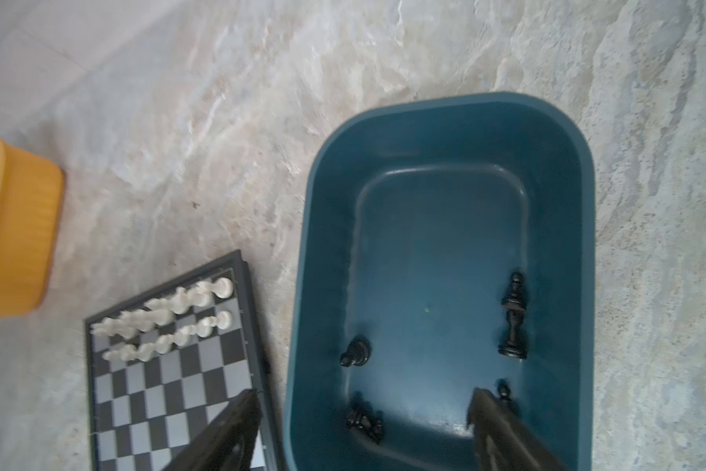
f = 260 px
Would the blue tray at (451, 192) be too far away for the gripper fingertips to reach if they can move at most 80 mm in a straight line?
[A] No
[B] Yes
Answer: [B]
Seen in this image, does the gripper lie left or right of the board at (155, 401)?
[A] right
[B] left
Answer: [A]
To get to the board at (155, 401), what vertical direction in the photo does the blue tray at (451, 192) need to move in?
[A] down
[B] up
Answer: [A]
